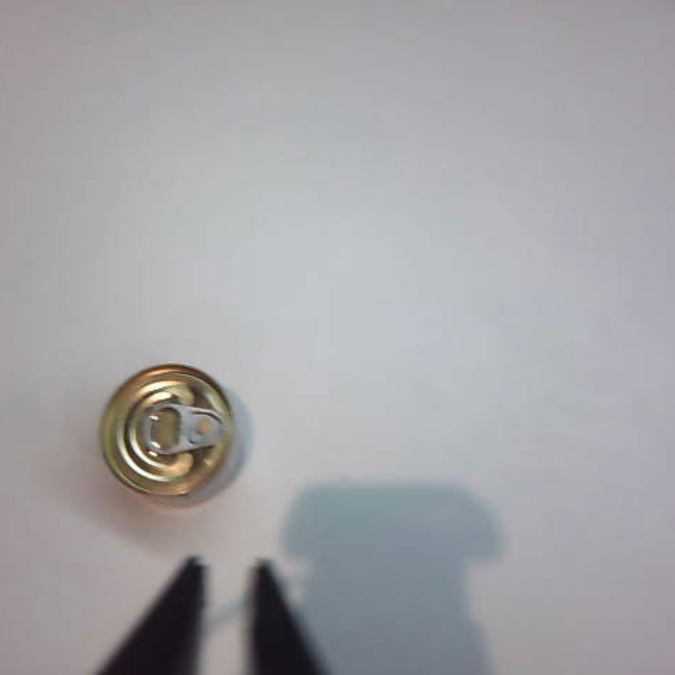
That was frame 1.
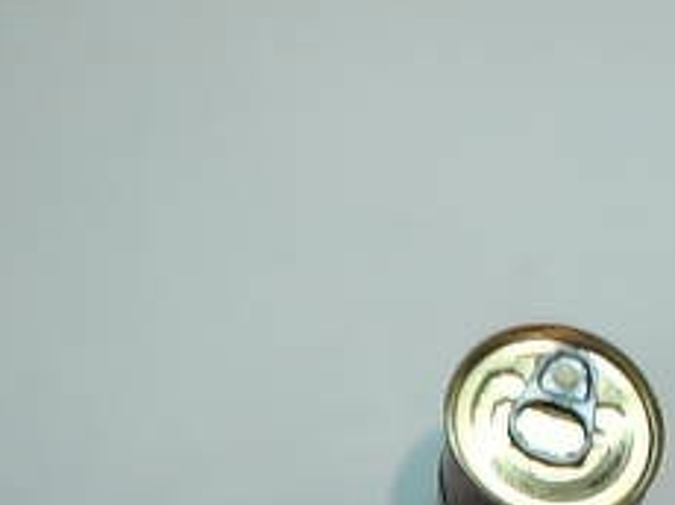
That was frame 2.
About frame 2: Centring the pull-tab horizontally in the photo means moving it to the left.
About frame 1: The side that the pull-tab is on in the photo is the left.
